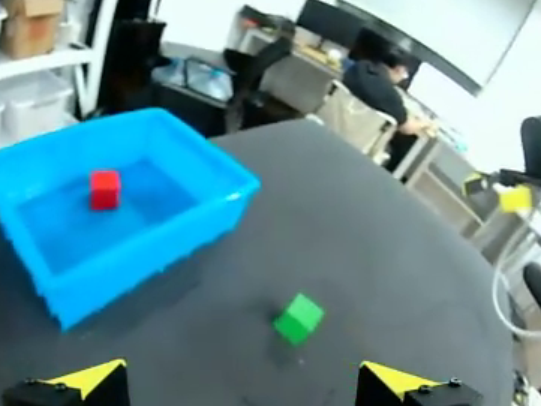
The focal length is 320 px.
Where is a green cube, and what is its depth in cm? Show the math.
Pixel: (300, 316)
Edges: (285, 336), (314, 302)
Span in pixels = sqrt((314 - 285)^2 + (336 - 302)^2) = 45 px
Real span: about 4.2 cm
Distance = focal length * real span / span in pixels = 320 * 4.2 / 45 = 29.9 cm
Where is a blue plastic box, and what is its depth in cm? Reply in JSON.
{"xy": [188, 194], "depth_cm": 37.1}
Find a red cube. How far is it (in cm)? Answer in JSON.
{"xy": [104, 182], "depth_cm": 29.0}
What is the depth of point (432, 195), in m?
2.379
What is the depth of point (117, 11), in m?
1.162
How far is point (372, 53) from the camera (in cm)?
225.2
